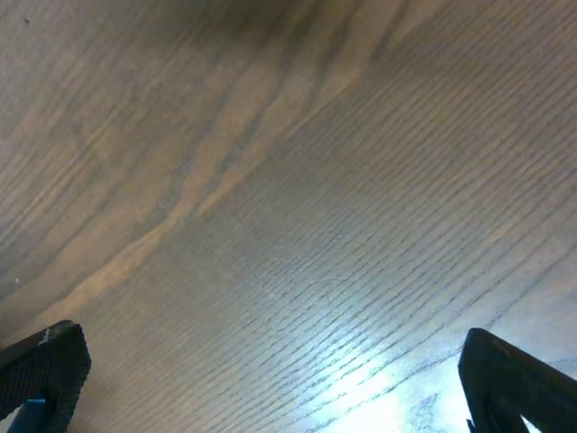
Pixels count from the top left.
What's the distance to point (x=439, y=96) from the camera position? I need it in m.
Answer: About 0.222 meters.
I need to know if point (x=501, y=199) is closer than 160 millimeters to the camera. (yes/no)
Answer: No.
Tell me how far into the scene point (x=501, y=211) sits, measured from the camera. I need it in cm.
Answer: About 22.6 centimeters.
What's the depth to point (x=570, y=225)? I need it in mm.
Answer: About 222 millimeters.
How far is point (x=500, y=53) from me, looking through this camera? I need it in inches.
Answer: About 8.4 inches.
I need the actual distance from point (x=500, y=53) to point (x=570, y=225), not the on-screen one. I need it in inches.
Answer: About 4.0 inches.
